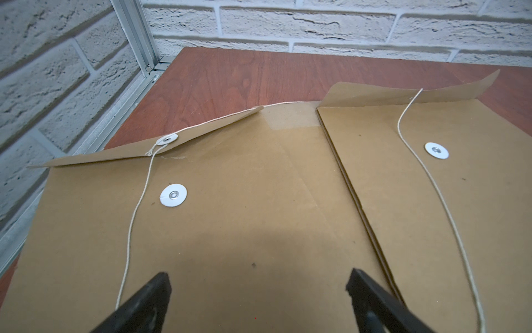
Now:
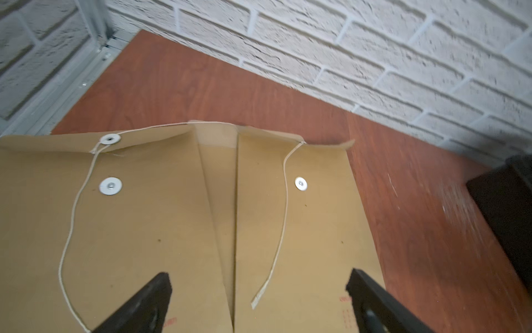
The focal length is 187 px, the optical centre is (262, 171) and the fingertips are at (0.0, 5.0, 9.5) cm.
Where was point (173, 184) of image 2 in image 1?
[252, 179]
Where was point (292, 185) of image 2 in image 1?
[424, 154]
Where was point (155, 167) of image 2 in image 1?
[224, 163]
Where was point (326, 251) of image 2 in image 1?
out of view
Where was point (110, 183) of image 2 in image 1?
[173, 192]
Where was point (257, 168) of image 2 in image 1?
[361, 140]
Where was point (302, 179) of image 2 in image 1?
[436, 144]
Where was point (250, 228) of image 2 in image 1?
[395, 226]
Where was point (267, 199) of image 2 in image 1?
[397, 179]
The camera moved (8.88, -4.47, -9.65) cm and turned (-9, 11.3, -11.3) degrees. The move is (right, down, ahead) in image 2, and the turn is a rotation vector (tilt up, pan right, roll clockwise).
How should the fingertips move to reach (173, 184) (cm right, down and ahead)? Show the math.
Match in image 1: (252, 179)
Lens distortion: small
Without the rotation = (252, 179) rotated by (9, -11.3, 11.3) degrees = (216, 143)
Disparity in x = 216 - 173 = 43 px
Pixels from centre = 216 - 262 = -46 px
Depth = (focal length × move right - pixels from centre × move ahead) / disparity = (187 × 8.88 - (-46) × (-9.65)) / 43 = (1660.56 - 443.9) / 43 = 1216.66 / 43 = 28.3 cm
Right of the camera ≈ -13.5 cm
Down from the camera ≈ 1.8 cm
Offset = (right, down, depth) - fingertips = (-13.5, 1.8, 28.3) - (0.0, 5.0, 9.5) = (-13.5, -3.2, 18.8) cm
Between the fingers? no
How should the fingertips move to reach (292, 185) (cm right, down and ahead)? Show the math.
Match in image 1: (424, 154)
Lens distortion: small
Without the rotation = (424, 154) rotated by (9, -11.3, 11.3) degrees = (373, 153)
Disparity in x = 373 - 292 = 81 px
Pixels from centre = 373 - 262 = 111 px
Depth = (focal length × move right - pixels from centre × move ahead) / disparity = (187 × 8.88 - 111 × (-9.65)) / 81 = (1660.56 - (-1071.15)) / 81 = 2731.71 / 81 = 33.7 cm
Right of the camera ≈ 5.5 cm
Down from the camera ≈ 2.3 cm
Offset = (right, down, depth) - fingertips = (5.5, 2.3, 33.7) - (0.0, 5.0, 9.5) = (5.5, -2.7, 24.2) cm
Between the fingers? no
